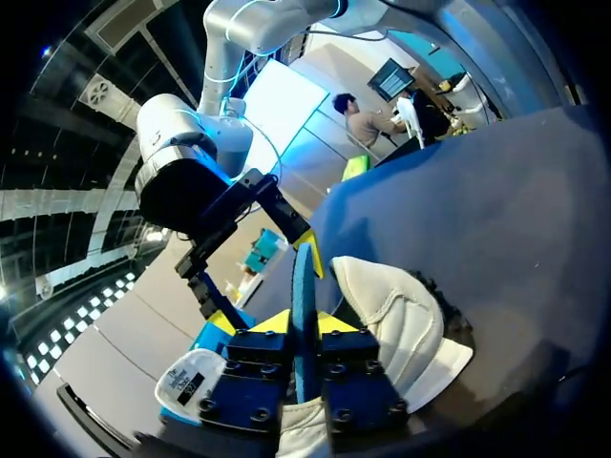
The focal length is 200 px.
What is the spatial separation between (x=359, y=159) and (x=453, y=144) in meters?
1.574

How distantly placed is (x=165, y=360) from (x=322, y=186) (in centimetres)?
259.8

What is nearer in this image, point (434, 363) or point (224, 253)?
point (434, 363)

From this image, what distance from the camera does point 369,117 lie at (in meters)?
1.431

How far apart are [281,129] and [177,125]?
170.6 centimetres

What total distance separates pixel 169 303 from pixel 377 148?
282.0cm

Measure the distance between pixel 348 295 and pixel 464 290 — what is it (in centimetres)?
12.8

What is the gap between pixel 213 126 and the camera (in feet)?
0.876

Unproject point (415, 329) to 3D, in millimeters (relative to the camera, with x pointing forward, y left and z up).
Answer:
(92, -63, -54)

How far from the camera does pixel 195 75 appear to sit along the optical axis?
3.926 meters

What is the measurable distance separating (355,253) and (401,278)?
0.267 metres

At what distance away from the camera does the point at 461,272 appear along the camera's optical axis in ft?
0.485

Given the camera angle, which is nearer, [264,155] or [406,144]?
[406,144]

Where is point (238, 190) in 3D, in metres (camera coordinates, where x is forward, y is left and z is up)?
(0.165, 0.057, 0.038)

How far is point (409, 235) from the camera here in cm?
26.0

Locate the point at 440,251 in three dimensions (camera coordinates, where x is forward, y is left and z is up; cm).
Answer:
(19.0, -15.4, -2.0)

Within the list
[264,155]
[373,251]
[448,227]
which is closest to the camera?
[448,227]

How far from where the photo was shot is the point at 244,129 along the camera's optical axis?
0.311 m

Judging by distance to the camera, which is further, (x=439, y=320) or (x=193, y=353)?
(x=193, y=353)

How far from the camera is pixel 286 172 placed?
80.20 inches

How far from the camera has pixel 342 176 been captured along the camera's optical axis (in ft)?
6.800

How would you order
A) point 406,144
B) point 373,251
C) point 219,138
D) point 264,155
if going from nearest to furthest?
point 219,138 → point 373,251 → point 406,144 → point 264,155

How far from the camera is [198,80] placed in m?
4.081
